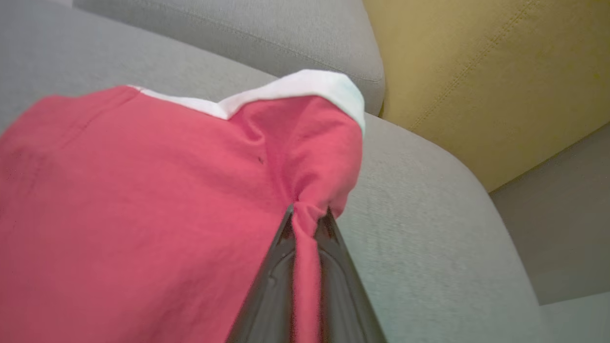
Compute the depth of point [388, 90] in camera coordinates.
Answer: Maybe 52.0cm.
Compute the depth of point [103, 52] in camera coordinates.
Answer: Maybe 19.3cm.
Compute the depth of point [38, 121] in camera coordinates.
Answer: Maybe 12.4cm.
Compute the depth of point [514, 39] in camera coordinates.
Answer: Maybe 31.8cm.
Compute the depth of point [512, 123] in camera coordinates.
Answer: Maybe 39.3cm.
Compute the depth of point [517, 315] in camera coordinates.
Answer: Maybe 19.8cm.
